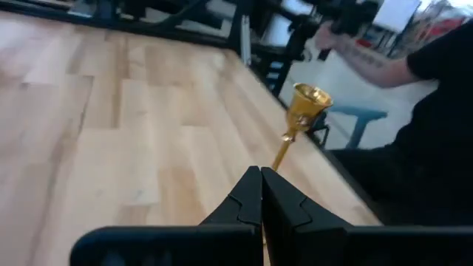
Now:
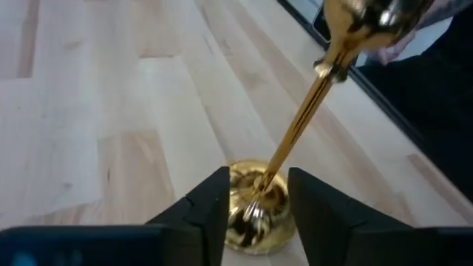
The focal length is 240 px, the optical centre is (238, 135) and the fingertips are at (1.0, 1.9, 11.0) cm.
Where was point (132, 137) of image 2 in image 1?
[178, 171]
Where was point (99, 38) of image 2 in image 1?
[158, 108]
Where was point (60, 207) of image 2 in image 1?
[138, 201]
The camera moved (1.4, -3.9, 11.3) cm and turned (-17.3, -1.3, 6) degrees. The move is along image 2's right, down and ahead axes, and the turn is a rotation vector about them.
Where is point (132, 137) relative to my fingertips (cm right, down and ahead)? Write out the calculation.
Match in image 1: (178, 171)
Lens distortion: small
With the camera's turn undone = (178, 171) rotated by (17.3, 1.3, -6) degrees = (184, 104)
Parallax in x = 184 - 132 = 52 px
Pixels from centre = 184 - 238 = -54 px
Depth = (focal length × move right - pixels from centre × move ahead) / parallax = (240 × 1.4 - (-54) × 11.3) / 52 = (336 - (-610.2)) / 52 = 946.2 / 52 = 18.2 cm
Right of the camera = (x - centre x) × depth / focal length = (132 - 238) × 18.2 / 240 = -8.0 cm
Down from the camera = (y - centre y) × depth / focal length = (137 - 135) × 18.2 / 240 = 0.2 cm
From the fingertips = (right, down, depth) - fingertips = (-8.0, 0.2, 18.2) - (1.0, 1.9, 11.0) = (-9.0, -1.7, 7.2) cm
Between the fingers? no
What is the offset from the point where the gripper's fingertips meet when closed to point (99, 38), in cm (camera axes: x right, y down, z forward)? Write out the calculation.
Match in image 1: (158, 108)
Lens distortion: small
With the camera's turn undone = (158, 108) rotated by (17.3, 1.3, -6) degrees = (151, 40)
Parallax in x = 151 - 99 = 52 px
Pixels from centre = 151 - 238 = -87 px
Depth = (focal length × move right - pixels from centre × move ahead) / parallax = (240 × 1.4 - (-87) × 11.3) / 52 = (336 - (-983.1)) / 52 = 1319.1 / 52 = 25.4 cm
Right of the camera ≈ -14.9 cm
Down from the camera ≈ -10.4 cm
From the fingertips = (right, down, depth) - fingertips = (-14.9, -10.4, 25.4) - (1.0, 1.9, 11.0) = (-15.9, -12.3, 14.4) cm
Between the fingers? no
